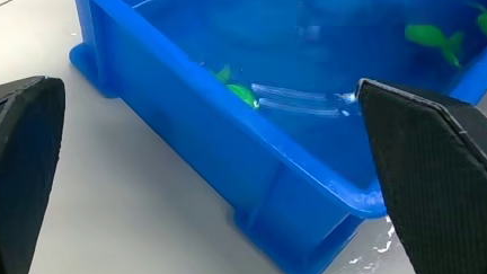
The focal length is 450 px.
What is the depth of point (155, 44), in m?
0.184
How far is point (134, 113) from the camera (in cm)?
26.4
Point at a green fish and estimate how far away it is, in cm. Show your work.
Location: (422, 34)
Edge pixels: (405, 36), (461, 50)
Apparent size = √((461 - 405)² + (50 - 36)²) = 58 px
Physical size ≈ 3.7 cm
Distance from the camera = focal length × physical size / apparent size = 450 × 3.7 / 58 = 28.7 cm
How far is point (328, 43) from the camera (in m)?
0.298
